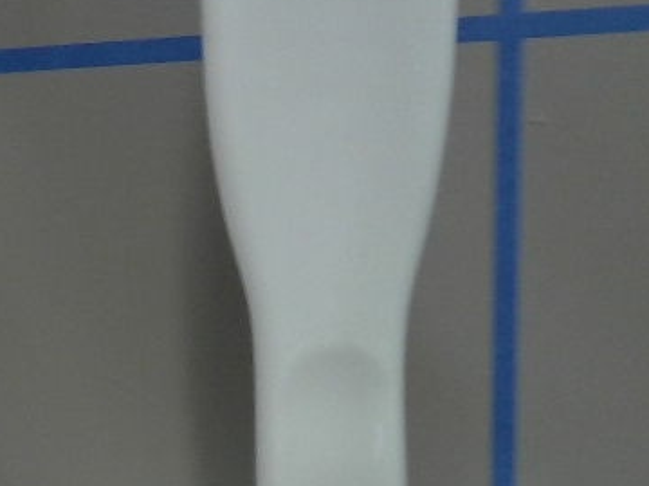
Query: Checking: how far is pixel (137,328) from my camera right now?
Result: 35.7 centimetres
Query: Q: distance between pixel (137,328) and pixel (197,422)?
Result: 4.9 centimetres
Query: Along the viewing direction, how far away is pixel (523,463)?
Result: 36.1 centimetres
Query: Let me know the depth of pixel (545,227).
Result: 34.7 centimetres
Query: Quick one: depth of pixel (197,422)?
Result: 36.2 centimetres
